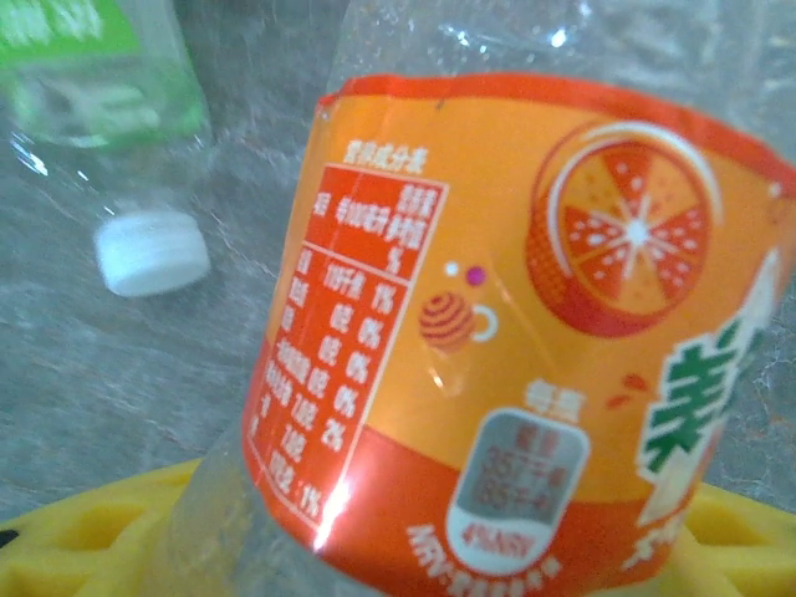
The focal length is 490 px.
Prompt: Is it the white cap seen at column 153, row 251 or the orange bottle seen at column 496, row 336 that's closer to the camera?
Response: the orange bottle

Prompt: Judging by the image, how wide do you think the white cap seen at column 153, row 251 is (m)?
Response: 0.033m

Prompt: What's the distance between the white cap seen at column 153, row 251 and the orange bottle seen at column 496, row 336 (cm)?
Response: 13.3cm

